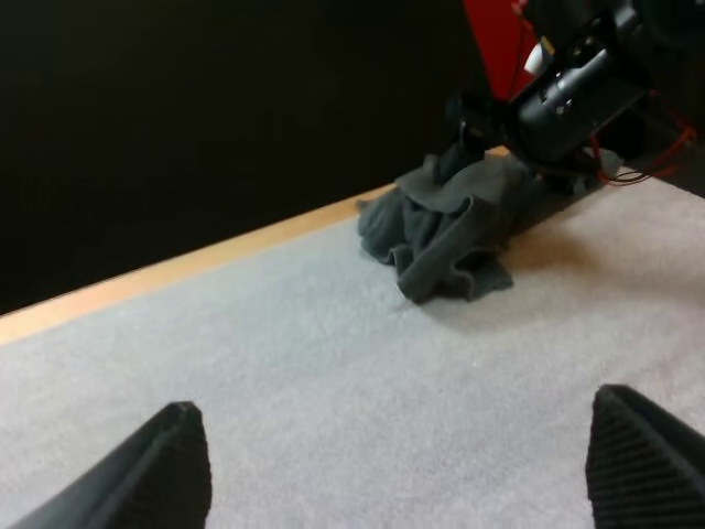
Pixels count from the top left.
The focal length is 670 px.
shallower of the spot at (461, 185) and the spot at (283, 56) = the spot at (461, 185)
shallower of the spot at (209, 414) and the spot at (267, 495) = the spot at (267, 495)
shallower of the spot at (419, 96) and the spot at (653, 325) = the spot at (653, 325)
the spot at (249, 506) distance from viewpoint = 48.4 cm
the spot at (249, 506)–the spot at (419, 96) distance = 105.3 cm
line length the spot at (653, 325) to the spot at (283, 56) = 81.1 cm
